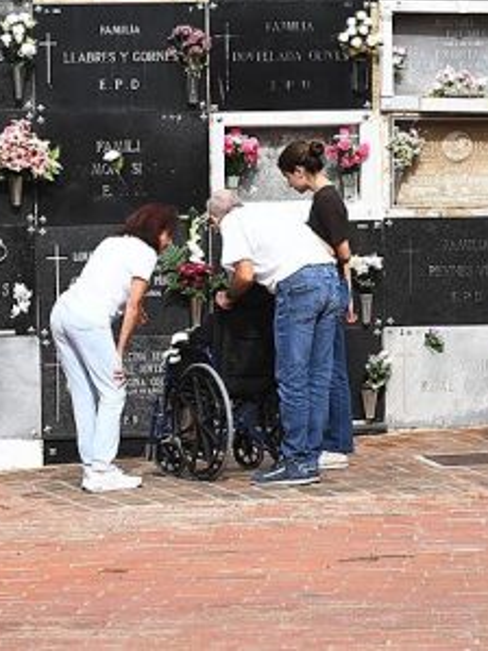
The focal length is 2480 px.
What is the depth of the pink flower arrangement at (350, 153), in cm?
1400.0
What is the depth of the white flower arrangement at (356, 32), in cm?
1397.7
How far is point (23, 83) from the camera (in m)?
13.73
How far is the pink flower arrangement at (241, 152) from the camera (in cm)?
1389.8
